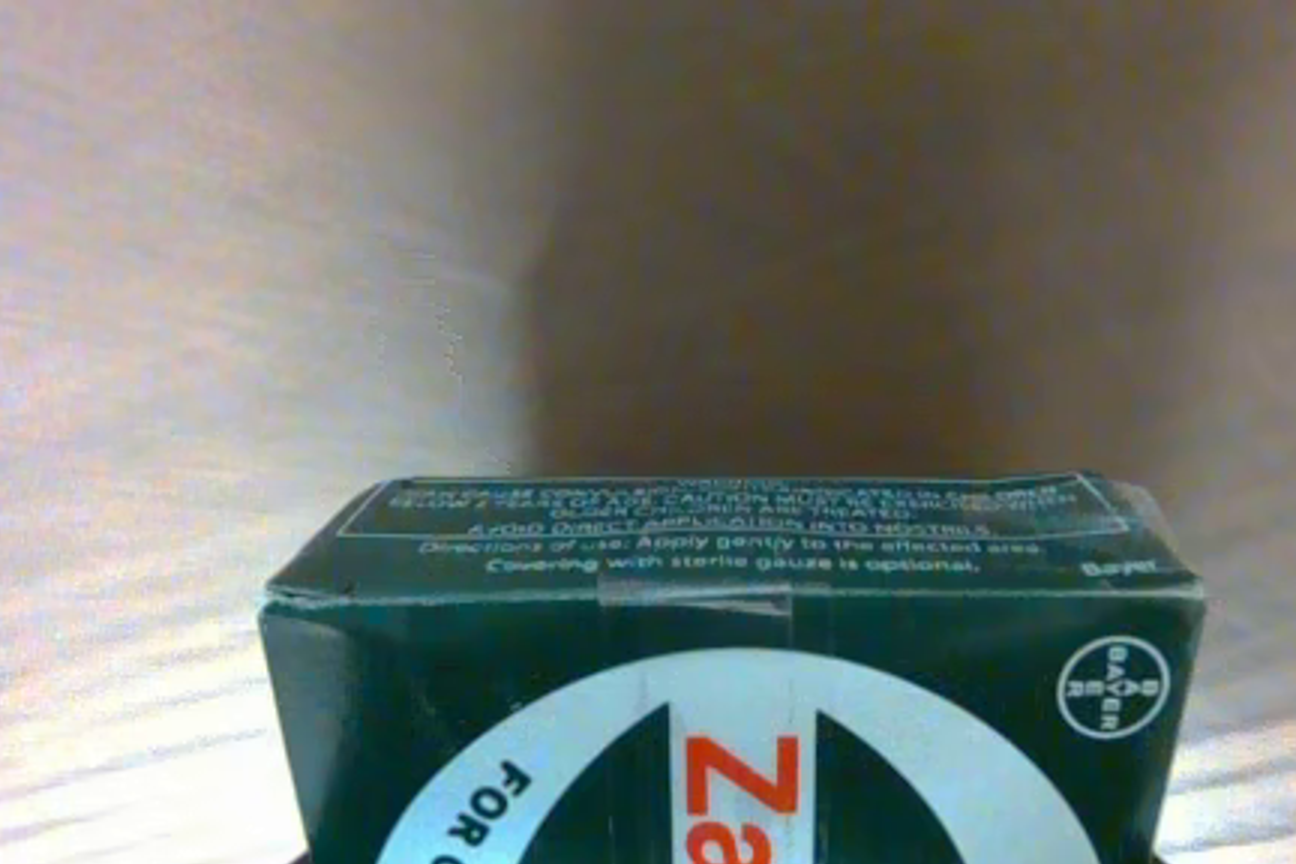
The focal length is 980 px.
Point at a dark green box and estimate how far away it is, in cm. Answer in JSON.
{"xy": [730, 730], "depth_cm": 6.5}
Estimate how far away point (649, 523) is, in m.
0.072
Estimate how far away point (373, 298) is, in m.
0.101
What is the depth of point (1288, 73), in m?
0.084
